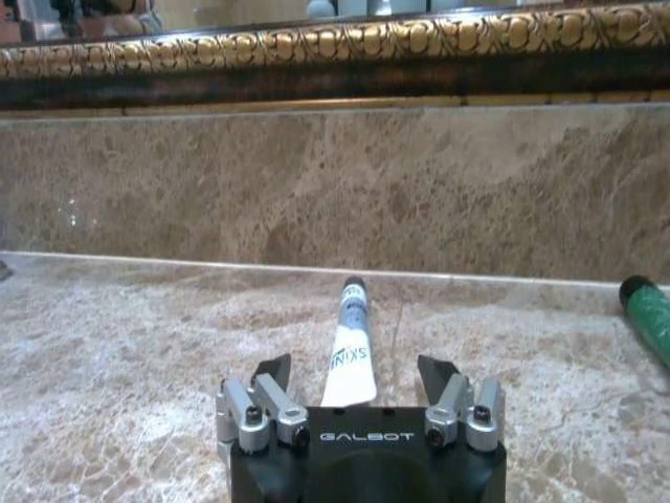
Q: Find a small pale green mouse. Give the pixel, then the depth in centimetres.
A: Not in this picture.
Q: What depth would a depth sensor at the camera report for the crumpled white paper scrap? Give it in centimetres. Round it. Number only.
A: Not in the image.
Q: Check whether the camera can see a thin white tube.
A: Yes.
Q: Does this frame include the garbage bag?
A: No.
